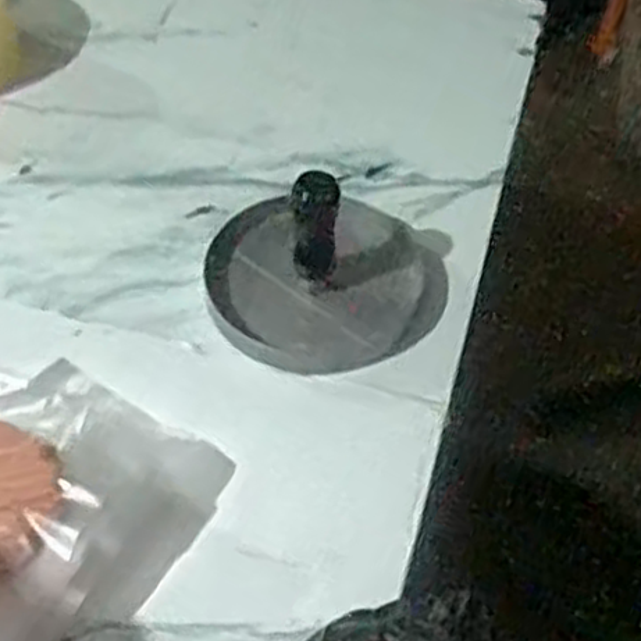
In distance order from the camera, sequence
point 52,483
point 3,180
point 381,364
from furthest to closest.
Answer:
point 3,180 > point 381,364 > point 52,483

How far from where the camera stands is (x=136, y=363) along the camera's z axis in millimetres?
485

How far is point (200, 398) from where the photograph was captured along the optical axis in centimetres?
47.0

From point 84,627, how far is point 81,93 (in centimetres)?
34.5

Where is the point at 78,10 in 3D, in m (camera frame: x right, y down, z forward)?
(-0.159, -0.203, 0.671)

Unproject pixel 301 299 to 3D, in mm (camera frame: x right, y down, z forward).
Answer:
(-10, -10, 508)

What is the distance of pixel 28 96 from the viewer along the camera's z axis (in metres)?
0.610

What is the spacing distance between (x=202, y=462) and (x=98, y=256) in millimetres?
140

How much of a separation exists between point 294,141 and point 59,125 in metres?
0.137

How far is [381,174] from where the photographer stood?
1.881 ft

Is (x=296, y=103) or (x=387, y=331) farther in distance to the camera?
(x=296, y=103)

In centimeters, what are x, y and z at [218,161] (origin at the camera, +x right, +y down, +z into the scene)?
(-5.8, -9.0, 58.0)

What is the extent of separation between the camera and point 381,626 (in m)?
0.319

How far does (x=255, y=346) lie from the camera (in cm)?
48.3

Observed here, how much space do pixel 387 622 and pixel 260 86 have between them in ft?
1.272

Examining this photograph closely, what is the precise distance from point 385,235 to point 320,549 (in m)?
0.186

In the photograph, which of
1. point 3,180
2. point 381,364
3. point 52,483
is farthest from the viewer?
point 3,180

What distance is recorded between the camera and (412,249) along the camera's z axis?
0.536 meters

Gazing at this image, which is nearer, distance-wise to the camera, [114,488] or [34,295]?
[114,488]

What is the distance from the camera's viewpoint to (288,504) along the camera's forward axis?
0.440m

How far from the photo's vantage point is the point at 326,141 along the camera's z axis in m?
0.590

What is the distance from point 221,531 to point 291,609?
47 millimetres
